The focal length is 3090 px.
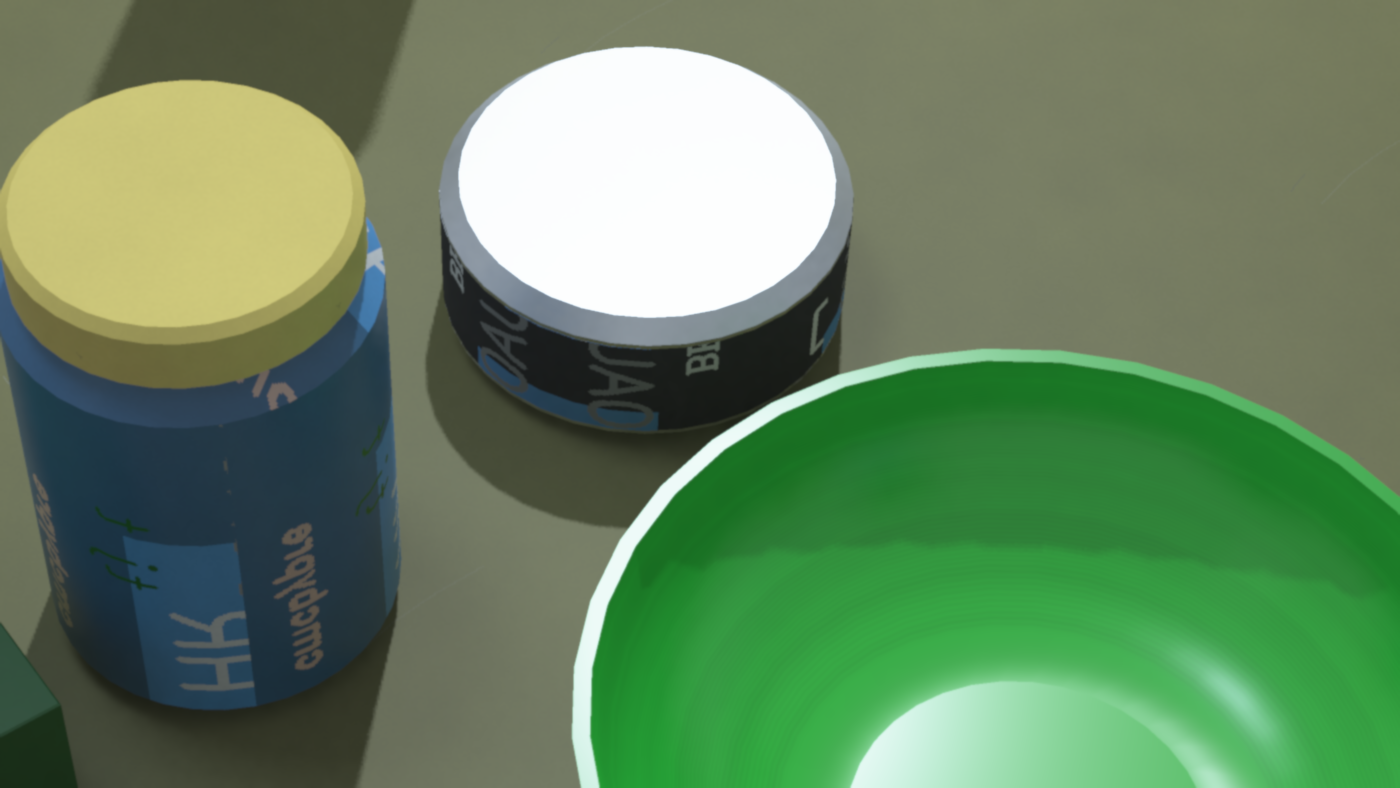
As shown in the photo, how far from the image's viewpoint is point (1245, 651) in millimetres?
591

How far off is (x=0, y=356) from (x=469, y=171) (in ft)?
0.34

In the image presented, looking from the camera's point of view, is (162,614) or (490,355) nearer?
(162,614)

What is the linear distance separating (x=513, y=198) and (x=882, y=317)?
0.280 feet

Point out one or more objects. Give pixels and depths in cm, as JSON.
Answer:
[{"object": "can", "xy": [644, 239], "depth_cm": 62.1}]

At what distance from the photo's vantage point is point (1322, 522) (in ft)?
1.92

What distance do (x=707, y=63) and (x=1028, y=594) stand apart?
0.447 feet

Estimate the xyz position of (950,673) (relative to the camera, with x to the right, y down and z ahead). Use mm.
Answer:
(48, 54, 592)

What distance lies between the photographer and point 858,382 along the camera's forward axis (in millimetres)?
588

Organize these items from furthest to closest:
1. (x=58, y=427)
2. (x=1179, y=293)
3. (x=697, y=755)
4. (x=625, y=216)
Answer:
1. (x=1179, y=293)
2. (x=625, y=216)
3. (x=697, y=755)
4. (x=58, y=427)

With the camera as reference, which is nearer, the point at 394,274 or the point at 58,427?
the point at 58,427

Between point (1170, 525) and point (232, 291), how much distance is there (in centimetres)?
19.5

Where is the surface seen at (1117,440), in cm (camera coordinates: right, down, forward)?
(8.1, 0.9, 59.9)

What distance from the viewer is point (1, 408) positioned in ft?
2.07

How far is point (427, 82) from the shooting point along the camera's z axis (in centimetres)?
69.8

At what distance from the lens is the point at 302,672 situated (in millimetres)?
577

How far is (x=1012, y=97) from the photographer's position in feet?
2.30

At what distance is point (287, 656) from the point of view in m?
0.57
